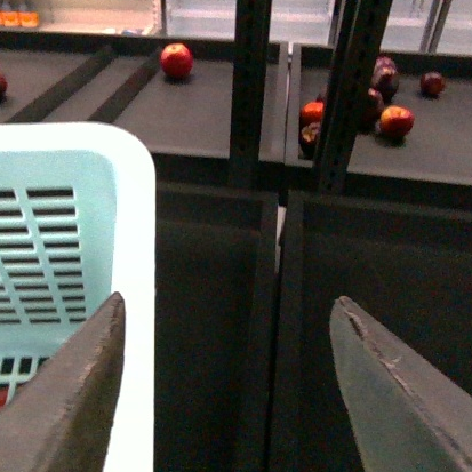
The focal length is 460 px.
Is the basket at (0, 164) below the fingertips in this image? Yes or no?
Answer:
No.
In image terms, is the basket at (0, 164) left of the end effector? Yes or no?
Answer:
Yes.
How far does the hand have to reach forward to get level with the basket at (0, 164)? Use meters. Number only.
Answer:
0.137
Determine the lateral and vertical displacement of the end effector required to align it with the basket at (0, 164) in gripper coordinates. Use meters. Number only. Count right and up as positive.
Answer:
(-0.108, -0.027)
